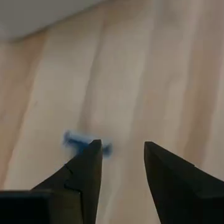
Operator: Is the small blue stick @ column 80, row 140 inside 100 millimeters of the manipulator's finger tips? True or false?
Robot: True
